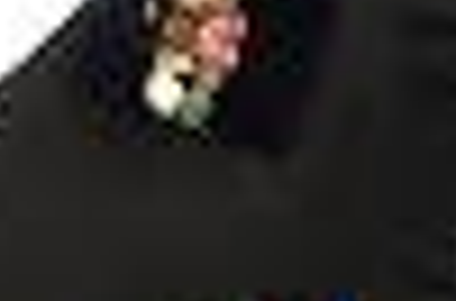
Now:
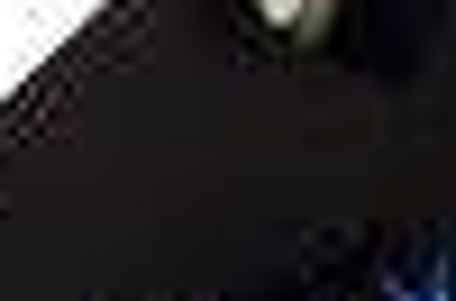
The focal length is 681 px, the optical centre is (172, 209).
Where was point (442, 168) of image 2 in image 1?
[328, 238]
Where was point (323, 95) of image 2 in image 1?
[211, 178]
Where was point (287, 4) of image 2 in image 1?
[170, 95]
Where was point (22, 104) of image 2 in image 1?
out of view
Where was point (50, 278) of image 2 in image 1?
out of view
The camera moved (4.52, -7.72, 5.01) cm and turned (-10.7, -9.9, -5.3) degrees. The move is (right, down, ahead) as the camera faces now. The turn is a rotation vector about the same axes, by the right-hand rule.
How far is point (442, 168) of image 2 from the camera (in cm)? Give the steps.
Match in image 1: (328, 238)
Lens distortion: too large to triangulate
Estimated depth ≈ 134.2 cm
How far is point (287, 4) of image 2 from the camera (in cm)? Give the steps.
Match in image 1: (170, 95)
Lens distortion: too large to triangulate
Estimated depth ≈ 106.1 cm
